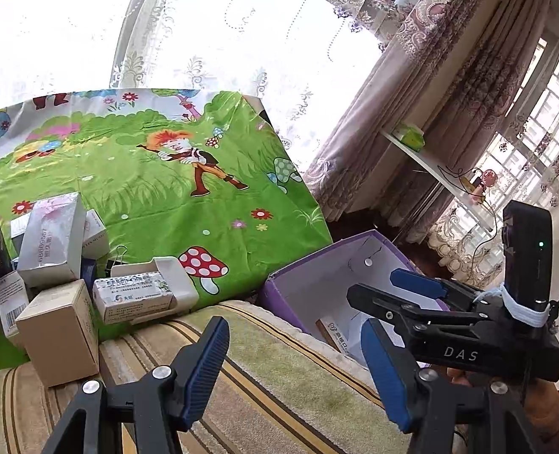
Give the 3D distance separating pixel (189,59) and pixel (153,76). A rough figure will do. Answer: 12 cm
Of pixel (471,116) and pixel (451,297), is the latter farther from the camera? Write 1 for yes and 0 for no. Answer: 0
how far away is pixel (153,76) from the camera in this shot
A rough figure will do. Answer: 60 cm
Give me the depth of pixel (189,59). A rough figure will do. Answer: 63 cm
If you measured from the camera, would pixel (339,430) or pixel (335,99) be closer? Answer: pixel (339,430)
